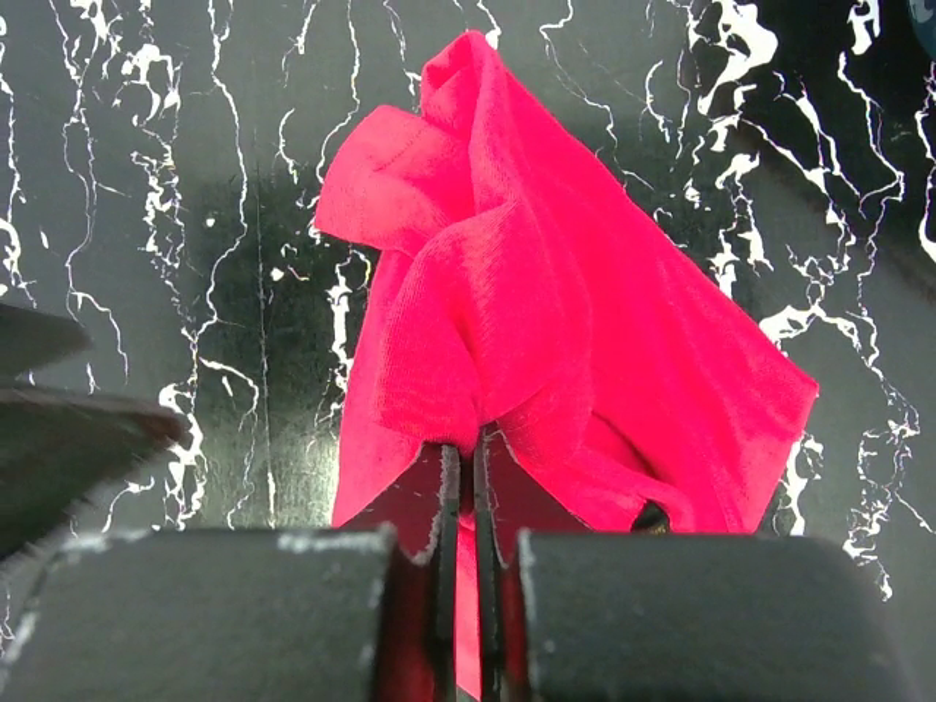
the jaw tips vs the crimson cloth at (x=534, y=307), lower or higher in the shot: lower
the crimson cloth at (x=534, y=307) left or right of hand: right
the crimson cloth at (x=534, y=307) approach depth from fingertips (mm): 22
